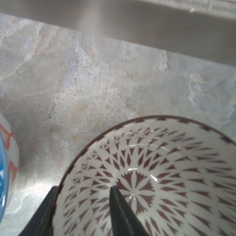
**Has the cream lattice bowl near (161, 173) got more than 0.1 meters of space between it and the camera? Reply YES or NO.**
YES

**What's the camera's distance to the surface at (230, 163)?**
0.089 meters

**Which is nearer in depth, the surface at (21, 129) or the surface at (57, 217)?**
The surface at (57, 217)

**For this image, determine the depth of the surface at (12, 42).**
0.111 meters

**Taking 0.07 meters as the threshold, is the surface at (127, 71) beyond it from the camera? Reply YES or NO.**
YES

